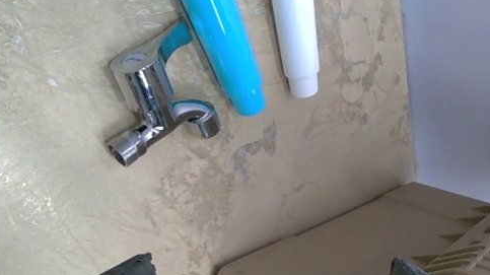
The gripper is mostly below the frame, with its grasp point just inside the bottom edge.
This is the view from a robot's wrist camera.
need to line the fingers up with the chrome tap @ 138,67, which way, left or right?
left

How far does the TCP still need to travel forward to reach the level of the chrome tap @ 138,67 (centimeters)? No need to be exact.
14 centimeters

